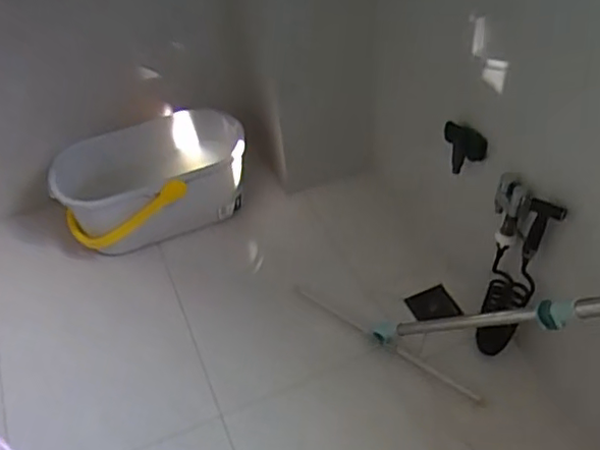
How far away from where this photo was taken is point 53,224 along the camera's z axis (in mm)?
1689

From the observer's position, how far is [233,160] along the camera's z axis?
1534mm

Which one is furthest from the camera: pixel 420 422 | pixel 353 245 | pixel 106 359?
pixel 353 245

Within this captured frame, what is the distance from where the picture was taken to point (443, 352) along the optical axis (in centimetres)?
130.5

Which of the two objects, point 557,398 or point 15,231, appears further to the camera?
point 15,231

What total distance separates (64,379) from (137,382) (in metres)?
0.16

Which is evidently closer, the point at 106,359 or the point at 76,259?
the point at 106,359

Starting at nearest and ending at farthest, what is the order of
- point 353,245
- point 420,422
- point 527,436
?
point 527,436 < point 420,422 < point 353,245

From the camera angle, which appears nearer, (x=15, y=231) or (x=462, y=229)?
(x=462, y=229)

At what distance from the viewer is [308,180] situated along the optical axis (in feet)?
5.68

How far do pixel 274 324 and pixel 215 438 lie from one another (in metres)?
0.29

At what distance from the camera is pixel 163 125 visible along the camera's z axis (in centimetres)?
170.7

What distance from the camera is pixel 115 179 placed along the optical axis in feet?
4.89

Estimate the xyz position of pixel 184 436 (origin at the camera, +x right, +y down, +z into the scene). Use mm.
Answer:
(-235, 433, 1300)

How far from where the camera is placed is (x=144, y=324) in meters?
1.51

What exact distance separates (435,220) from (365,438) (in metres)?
0.49

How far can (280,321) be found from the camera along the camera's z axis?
1.47 metres

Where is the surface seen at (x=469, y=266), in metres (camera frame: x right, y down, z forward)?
(0.364, 0.089, 1.346)

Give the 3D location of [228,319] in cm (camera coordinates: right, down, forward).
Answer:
(-16.9, 22.4, 150.7)

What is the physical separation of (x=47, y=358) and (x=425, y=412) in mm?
843

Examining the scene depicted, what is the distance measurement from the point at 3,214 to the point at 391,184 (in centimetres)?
102.8

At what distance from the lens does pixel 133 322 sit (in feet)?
4.95

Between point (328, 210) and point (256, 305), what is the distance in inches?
12.80
